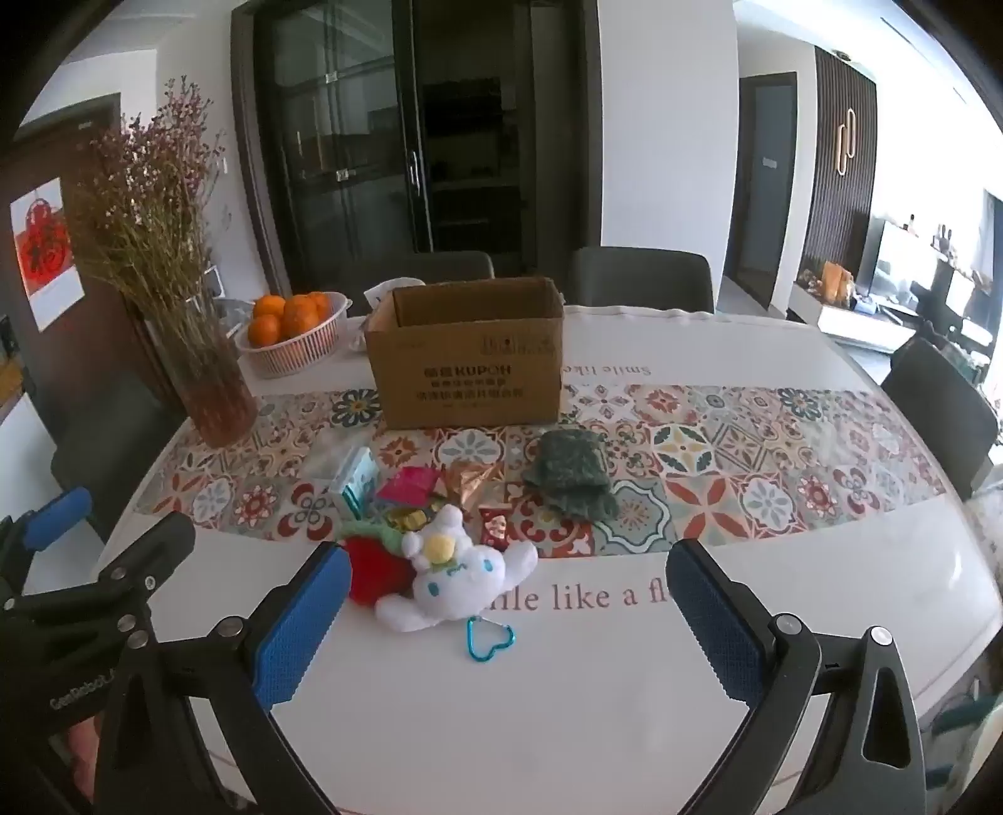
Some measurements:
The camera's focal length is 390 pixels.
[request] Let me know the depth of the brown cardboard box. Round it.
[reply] 44 cm
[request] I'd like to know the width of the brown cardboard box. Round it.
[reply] 23 cm
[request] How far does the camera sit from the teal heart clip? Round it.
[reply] 30 cm
